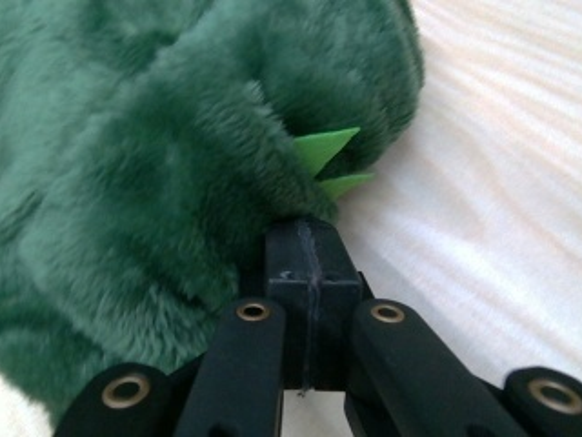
### Which one is closer to the lens, pixel x=533, y=243 or pixel x=228, y=142, in this image?
pixel x=228, y=142

### What depth does the camera see the cloth located at x=146, y=182 at? No need to be exact.
approx. 10 cm

### In this picture, how far from the camera is pixel x=70, y=201? No need to be exact.
approx. 9 cm

### Find the depth of pixel x=391, y=332. No need to be exact.
approx. 7 cm

